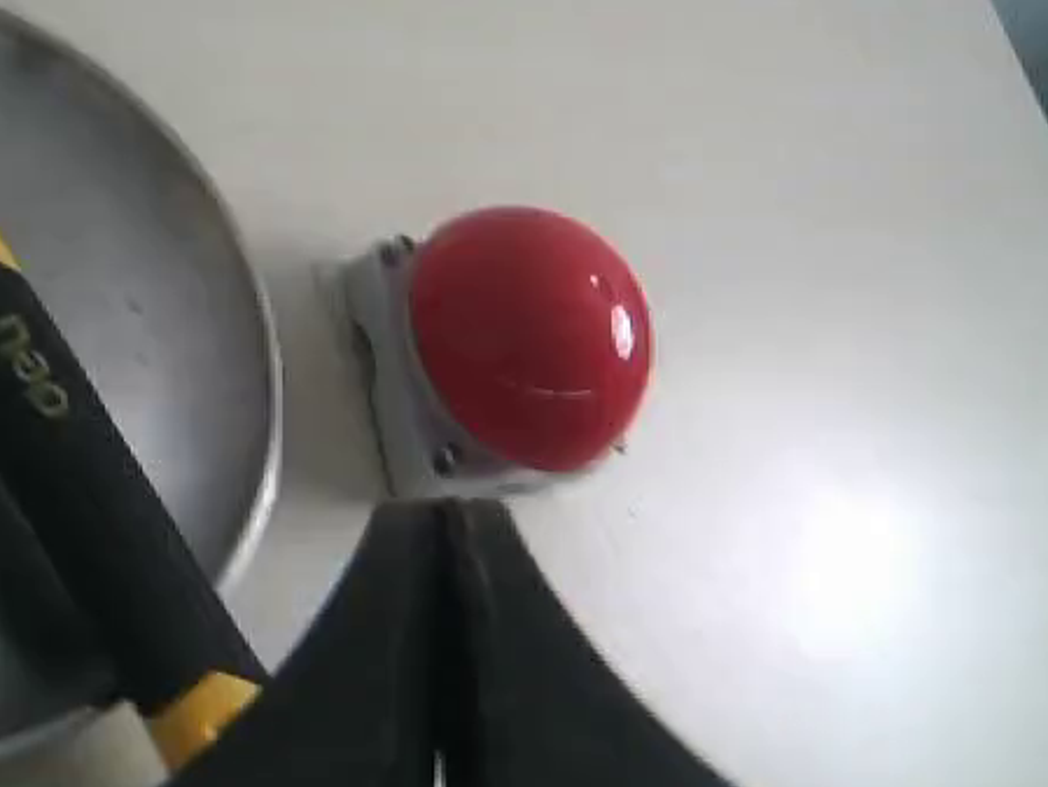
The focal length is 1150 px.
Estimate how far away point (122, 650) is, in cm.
27.5
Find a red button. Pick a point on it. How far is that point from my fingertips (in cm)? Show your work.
Where the fingertips would meet: pixel (452, 583), depth ≈ 12.0 cm
Red button: pixel (526, 311), depth ≈ 35.3 cm
Forward = object depth − fingertip depth = 35.3 − 12.0 = 23.3 cm
Right of the fingertips ≈ 2.6 cm
Down from the fingertips ≈ -2.1 cm
Distance = √(forward² + right² + down²) = √(23.3² + 2.6² + (-2.1)²) = 23.5 cm
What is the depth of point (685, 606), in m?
0.433
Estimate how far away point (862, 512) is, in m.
0.522
